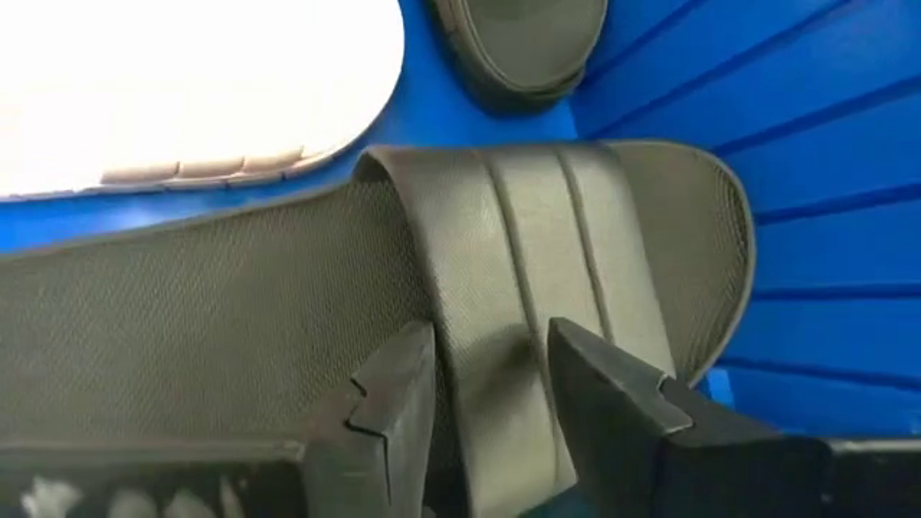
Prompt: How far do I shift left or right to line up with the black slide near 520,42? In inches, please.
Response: 0.7 in right, approximately.

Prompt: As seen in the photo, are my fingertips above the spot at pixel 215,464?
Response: Yes.

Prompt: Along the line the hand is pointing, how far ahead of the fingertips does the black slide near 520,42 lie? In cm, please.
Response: That'd be 14.1 cm.

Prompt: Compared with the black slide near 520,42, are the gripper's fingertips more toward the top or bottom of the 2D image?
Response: The gripper's fingertips are closer to the bottom edge than the black slide near 520,42.

